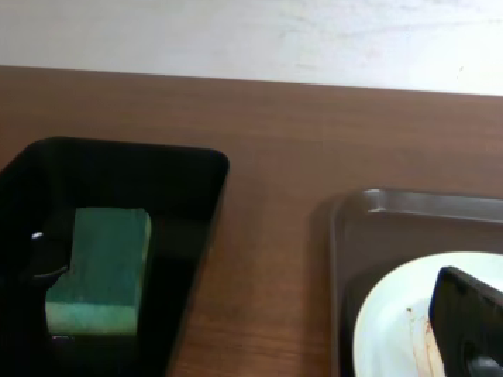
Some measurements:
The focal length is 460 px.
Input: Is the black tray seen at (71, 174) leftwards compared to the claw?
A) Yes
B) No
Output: A
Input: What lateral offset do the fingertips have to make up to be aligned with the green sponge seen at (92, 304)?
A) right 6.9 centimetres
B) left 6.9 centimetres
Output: B
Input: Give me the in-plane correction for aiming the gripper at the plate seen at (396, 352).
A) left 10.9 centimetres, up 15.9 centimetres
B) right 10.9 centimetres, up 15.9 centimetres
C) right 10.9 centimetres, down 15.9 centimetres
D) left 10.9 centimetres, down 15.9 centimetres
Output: C
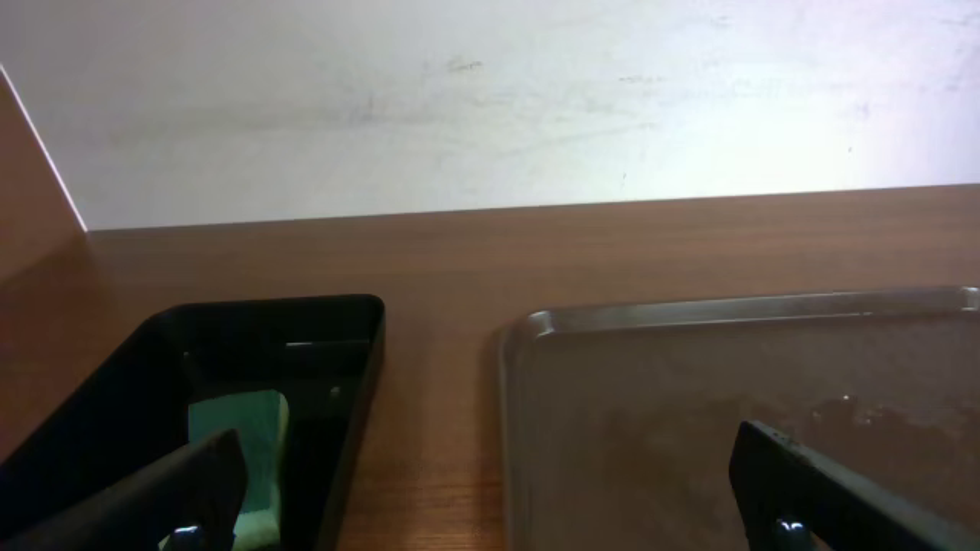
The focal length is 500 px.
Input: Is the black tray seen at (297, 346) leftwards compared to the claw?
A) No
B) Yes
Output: B
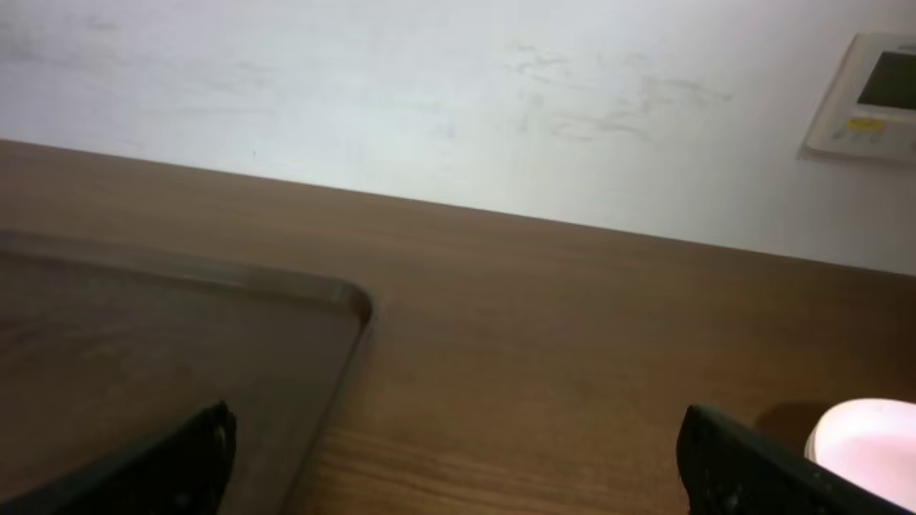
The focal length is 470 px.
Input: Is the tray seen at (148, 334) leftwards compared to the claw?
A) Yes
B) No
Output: A
